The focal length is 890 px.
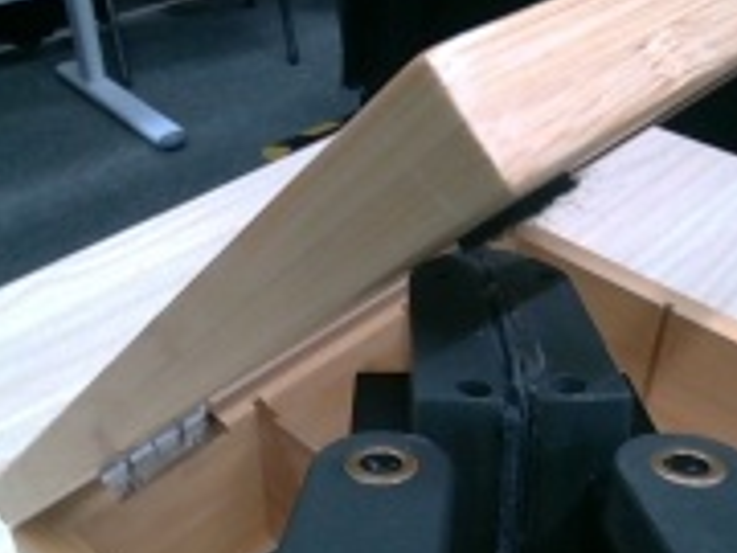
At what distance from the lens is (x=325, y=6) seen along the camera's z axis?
104.40 inches

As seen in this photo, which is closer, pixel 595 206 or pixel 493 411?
pixel 493 411

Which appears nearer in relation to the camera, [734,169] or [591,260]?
[591,260]

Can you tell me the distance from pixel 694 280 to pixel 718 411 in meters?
0.154

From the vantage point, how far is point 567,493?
7.8 centimetres

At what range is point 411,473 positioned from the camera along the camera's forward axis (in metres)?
0.071

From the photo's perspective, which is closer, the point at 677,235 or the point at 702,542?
the point at 702,542

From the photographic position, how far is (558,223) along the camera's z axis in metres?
0.508

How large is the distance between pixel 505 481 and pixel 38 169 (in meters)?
1.899

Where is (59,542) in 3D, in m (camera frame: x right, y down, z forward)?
(-0.086, 0.074, 0.250)

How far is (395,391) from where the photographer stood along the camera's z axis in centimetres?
9.0

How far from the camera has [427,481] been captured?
2.72 inches

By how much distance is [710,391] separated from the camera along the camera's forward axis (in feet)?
1.048

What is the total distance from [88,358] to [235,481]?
0.151m

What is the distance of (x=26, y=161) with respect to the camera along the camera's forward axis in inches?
73.53

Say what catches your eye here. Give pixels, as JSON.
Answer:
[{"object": "raised lid", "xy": [603, 100]}, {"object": "small hinge", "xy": [157, 448]}]

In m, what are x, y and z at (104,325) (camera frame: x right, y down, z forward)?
(-0.127, 0.024, 0.437)

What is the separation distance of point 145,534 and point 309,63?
6.933ft
